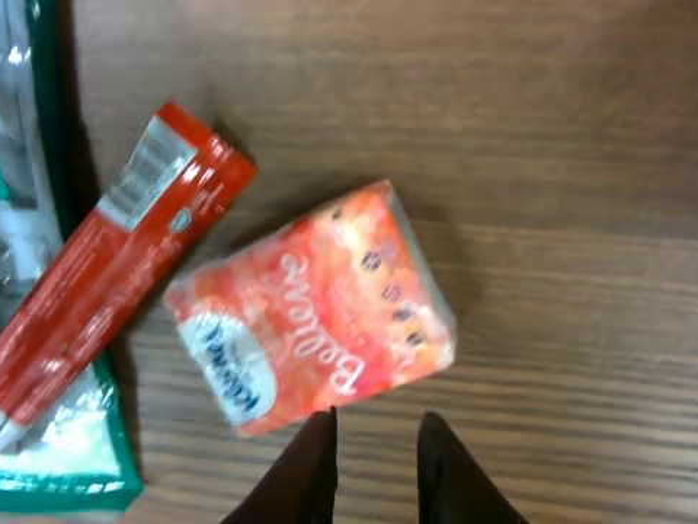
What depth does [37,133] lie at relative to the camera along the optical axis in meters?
0.154

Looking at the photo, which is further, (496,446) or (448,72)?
(496,446)

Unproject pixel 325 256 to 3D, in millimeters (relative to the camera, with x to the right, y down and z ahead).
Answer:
(-6, -1, 122)

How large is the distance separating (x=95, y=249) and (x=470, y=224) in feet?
0.382

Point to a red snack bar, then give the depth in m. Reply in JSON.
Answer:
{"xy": [106, 277], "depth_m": 0.154}

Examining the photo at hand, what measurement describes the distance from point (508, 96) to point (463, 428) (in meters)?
0.108

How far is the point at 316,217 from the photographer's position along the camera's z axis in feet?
0.400

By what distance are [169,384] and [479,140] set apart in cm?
14.1

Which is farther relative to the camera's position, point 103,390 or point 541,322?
point 103,390

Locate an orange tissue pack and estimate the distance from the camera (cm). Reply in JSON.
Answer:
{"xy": [316, 307], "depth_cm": 12.6}

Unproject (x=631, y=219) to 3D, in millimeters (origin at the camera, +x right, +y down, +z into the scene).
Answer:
(83, -13, 133)

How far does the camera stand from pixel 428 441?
0.080m

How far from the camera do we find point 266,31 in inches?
5.67

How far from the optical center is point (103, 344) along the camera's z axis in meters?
0.165

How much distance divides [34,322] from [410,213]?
0.127m

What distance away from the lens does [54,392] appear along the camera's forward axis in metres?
0.168

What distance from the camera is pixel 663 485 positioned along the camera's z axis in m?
0.149

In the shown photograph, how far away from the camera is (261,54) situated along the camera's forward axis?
0.479 feet

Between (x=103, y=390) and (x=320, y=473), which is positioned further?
(x=103, y=390)
